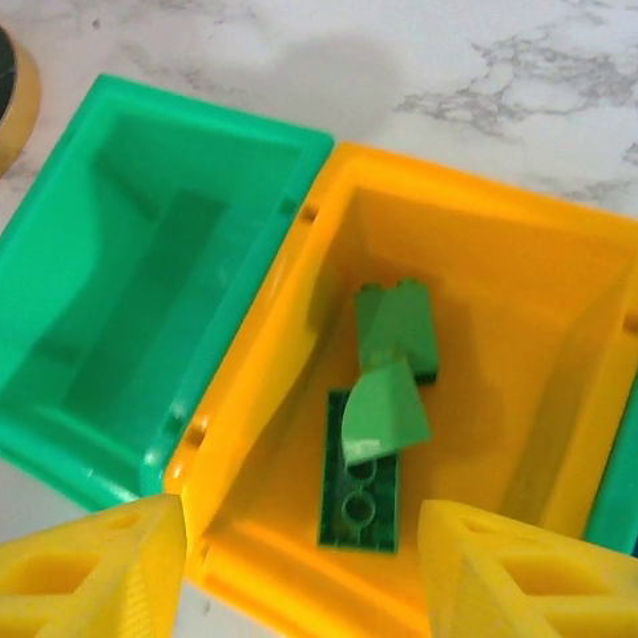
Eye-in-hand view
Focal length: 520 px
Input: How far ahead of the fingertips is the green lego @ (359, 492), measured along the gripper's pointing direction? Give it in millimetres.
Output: 92 mm
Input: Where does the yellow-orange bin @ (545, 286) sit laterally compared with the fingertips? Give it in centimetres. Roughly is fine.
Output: right by 10 cm
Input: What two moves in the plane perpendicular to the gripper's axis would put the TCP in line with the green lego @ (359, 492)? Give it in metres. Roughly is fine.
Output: right by 0.02 m and down by 0.08 m
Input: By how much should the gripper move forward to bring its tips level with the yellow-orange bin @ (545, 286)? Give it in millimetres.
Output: 125 mm
